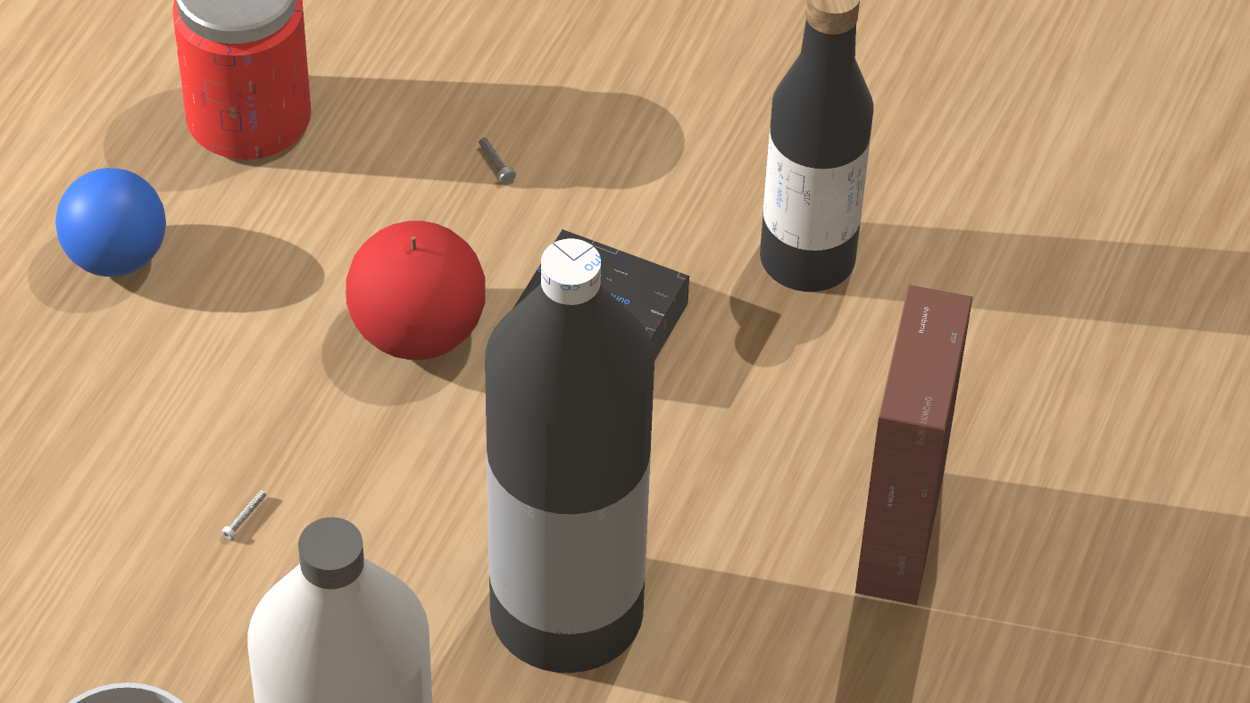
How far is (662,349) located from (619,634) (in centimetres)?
22.5

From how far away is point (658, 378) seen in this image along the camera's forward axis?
2.005 m

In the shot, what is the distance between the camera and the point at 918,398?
1.786m

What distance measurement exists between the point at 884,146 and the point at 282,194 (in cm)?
38.4

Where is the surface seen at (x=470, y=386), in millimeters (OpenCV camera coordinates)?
(-93, 21, 1998)

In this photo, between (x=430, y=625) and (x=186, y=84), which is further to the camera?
(x=186, y=84)

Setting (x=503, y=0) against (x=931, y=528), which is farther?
(x=503, y=0)

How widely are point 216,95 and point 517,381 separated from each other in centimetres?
44.9

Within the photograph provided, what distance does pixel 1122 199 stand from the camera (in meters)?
2.101

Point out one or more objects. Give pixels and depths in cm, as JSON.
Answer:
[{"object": "ball", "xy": [111, 222], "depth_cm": 199.5}, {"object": "bolt", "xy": [504, 170], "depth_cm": 209.0}]

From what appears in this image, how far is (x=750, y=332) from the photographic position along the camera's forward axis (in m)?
2.028

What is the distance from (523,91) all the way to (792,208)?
0.241 metres

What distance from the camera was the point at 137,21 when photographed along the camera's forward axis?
2.178m

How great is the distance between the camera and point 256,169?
6.894ft

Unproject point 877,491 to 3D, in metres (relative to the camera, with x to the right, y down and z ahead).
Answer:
(0.139, 0.077, 1.830)

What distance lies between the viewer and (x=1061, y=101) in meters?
2.152

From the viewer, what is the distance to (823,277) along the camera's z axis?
2.039 m
